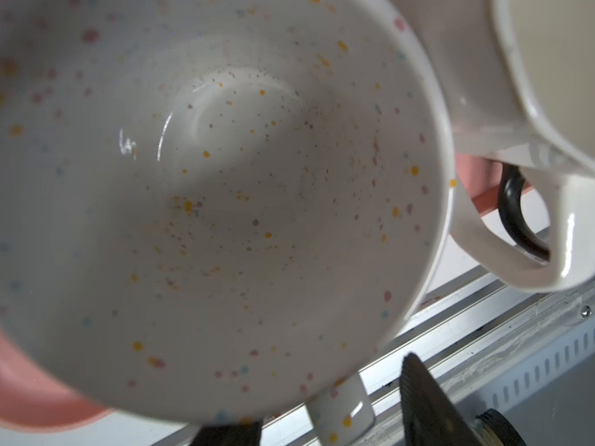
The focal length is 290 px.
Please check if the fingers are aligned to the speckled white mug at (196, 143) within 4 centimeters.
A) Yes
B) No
B
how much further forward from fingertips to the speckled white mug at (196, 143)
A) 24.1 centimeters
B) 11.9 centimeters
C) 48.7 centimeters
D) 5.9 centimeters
D
